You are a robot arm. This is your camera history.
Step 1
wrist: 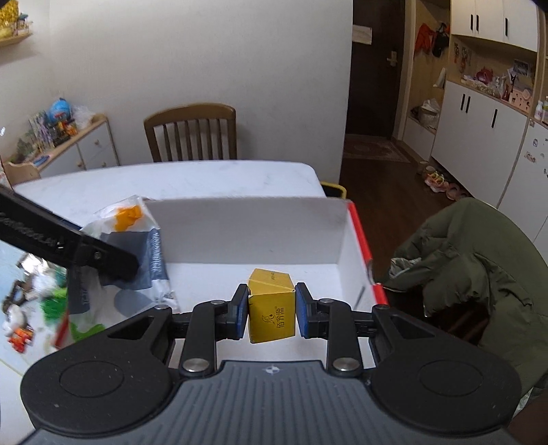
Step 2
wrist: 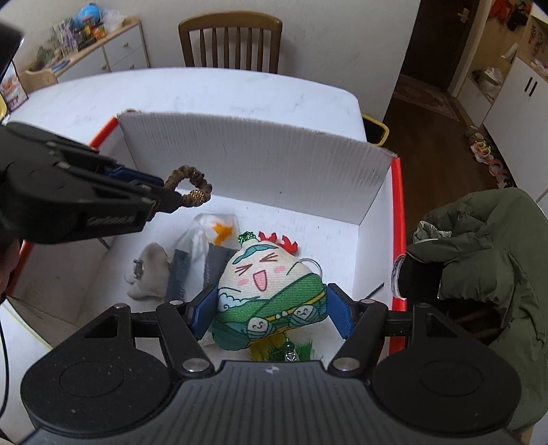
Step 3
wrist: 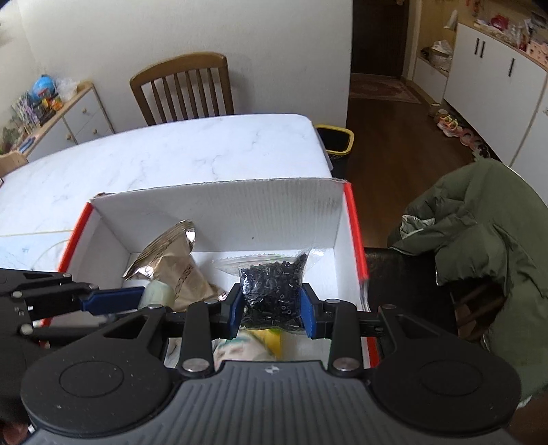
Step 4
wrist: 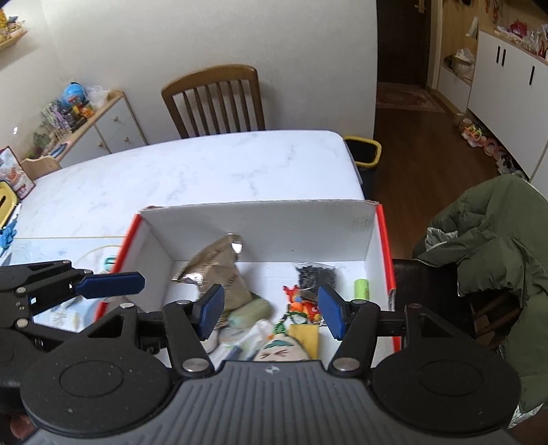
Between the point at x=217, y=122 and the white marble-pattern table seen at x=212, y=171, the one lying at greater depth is the point at x=217, y=122.
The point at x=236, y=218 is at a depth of twenty-eight centimetres.
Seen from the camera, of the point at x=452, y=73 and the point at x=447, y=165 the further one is the point at x=452, y=73.
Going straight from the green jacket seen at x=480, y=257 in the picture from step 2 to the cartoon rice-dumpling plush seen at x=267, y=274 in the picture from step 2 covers fifty centimetres.
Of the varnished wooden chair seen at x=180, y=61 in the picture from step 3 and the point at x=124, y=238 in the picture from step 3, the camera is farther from the varnished wooden chair seen at x=180, y=61 in the picture from step 3.
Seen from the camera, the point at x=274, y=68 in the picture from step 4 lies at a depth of one hundred centimetres.
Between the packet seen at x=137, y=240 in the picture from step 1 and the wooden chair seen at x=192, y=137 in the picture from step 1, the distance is one hundred twelve centimetres.
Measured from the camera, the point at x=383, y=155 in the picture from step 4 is one hundred fifty-seven centimetres away.
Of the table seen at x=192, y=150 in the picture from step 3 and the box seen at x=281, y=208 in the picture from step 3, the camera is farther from the table.
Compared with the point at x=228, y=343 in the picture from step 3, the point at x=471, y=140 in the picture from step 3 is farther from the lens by one hundred thirty-one centimetres.
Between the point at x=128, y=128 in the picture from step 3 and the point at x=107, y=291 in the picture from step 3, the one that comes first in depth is the point at x=107, y=291 in the picture from step 3.
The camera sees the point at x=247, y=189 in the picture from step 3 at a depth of twenty-three centimetres.
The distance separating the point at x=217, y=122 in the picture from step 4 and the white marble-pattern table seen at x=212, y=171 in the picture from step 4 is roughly seventy-seven centimetres.
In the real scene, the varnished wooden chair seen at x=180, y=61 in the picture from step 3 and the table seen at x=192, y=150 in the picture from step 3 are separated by seventy-two centimetres, point to point.
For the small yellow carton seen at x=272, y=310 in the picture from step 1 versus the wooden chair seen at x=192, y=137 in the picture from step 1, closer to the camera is the small yellow carton.
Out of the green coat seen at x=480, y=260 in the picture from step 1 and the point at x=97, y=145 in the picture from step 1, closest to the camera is the green coat seen at x=480, y=260 in the picture from step 1.
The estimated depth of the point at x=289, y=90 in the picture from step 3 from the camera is one hundred nine centimetres.
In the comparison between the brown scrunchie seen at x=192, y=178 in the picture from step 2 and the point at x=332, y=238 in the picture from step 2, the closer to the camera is the brown scrunchie seen at x=192, y=178 in the picture from step 2.
